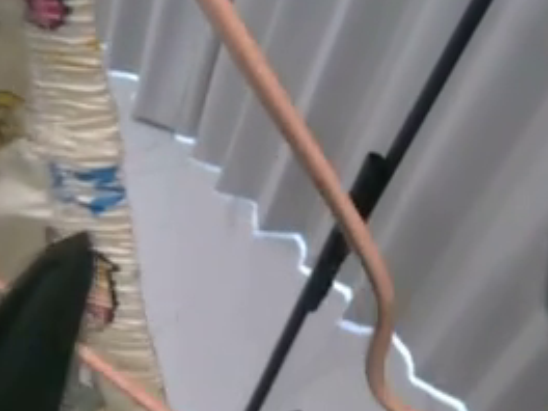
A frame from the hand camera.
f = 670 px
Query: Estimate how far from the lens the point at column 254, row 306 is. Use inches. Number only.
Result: 62.5
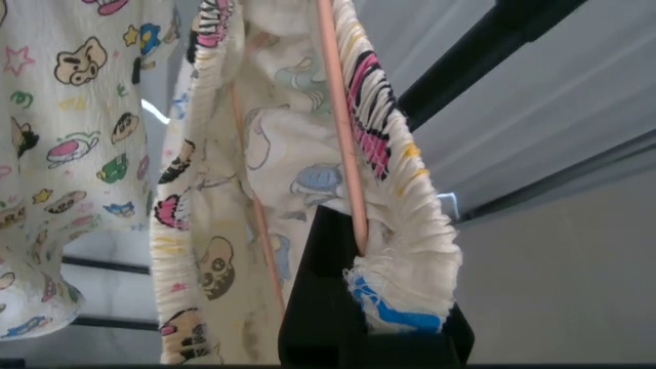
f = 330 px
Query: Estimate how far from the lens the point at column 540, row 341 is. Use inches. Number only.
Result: 40.5
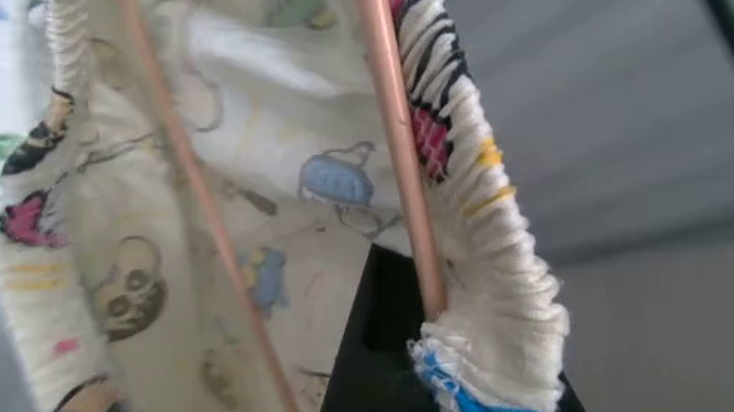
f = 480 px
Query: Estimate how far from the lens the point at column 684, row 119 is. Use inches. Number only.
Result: 47.5
